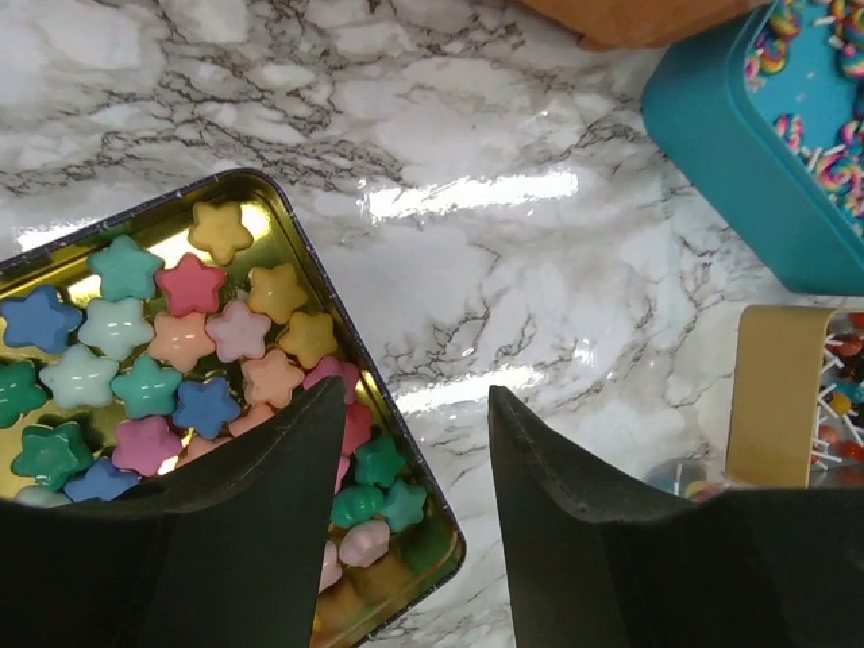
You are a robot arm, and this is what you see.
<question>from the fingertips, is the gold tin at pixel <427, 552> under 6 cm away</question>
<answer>Nope</answer>
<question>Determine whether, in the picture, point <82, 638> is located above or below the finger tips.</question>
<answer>Below</answer>
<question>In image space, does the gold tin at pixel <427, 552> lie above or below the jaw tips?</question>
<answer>Below</answer>
